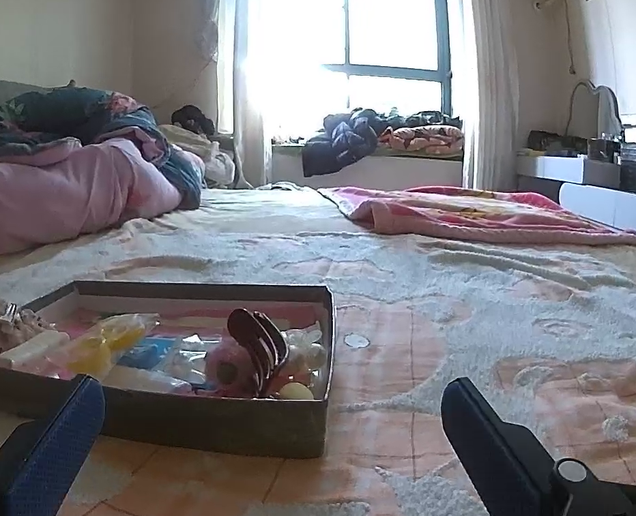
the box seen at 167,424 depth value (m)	0.22
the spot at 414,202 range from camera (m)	1.28
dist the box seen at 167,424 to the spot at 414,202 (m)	1.16
